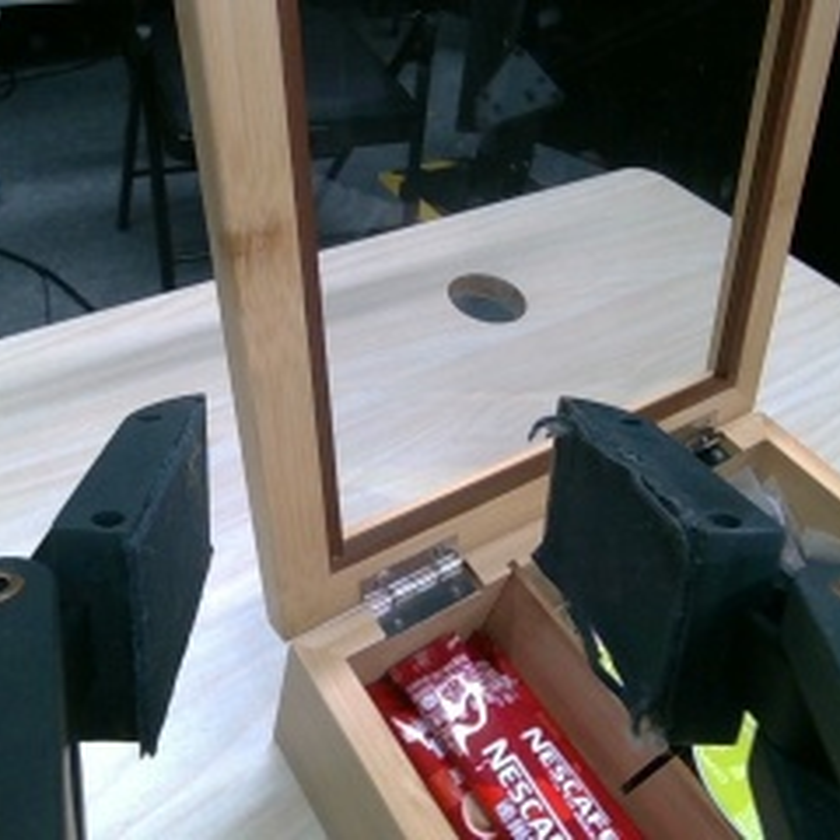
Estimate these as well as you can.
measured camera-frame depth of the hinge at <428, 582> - 244mm
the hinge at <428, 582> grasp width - 19mm
